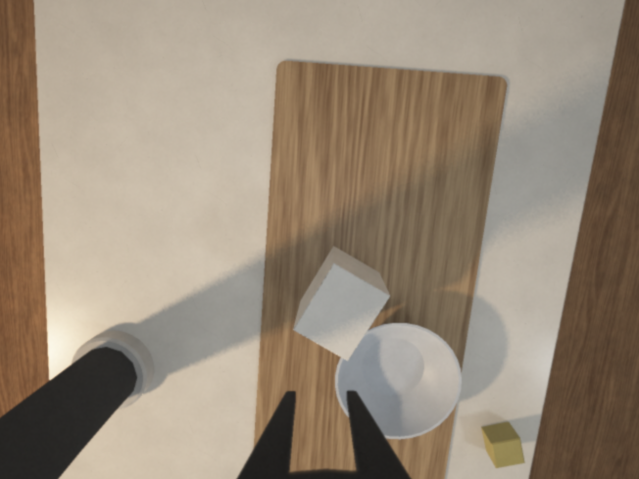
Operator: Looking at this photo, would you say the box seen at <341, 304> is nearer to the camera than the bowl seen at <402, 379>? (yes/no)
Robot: Yes.
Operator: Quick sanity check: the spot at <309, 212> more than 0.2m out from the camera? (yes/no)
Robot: Yes.
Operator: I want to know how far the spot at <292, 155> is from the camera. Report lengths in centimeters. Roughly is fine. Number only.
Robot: 43
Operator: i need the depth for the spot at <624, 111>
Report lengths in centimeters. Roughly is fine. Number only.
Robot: 99
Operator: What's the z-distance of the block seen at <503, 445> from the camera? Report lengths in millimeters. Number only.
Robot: 445
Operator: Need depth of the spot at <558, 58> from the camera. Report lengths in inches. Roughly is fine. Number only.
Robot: 16
